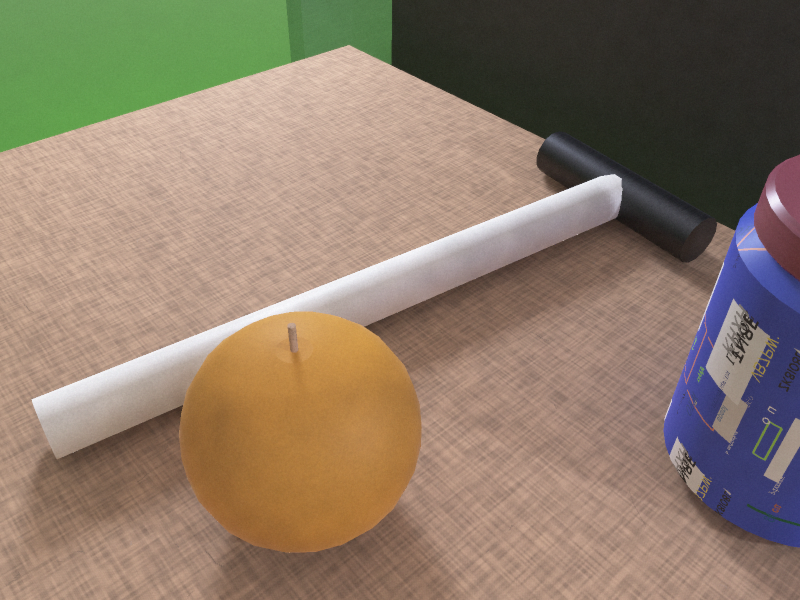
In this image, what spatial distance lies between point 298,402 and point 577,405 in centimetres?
14.2

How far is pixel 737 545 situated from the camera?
26.0cm

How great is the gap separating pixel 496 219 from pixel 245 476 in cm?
20.6

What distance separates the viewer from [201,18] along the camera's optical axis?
2434mm

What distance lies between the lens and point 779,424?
0.226 metres

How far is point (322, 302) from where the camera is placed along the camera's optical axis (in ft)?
1.049

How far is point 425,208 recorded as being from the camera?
1.384 ft

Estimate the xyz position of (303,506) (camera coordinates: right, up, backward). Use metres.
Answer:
(-0.028, -0.060, -0.213)

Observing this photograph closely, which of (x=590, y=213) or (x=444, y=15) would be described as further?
(x=444, y=15)

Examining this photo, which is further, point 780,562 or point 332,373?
point 780,562

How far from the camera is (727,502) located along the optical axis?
0.257 meters

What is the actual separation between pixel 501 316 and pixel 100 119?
1793 millimetres

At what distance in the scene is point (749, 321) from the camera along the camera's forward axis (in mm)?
223

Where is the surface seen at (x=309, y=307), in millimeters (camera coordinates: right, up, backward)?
(-39, -3, -317)

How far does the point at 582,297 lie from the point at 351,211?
0.459ft

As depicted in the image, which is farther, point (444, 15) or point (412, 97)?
point (444, 15)

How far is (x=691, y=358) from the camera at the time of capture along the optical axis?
26.5 centimetres
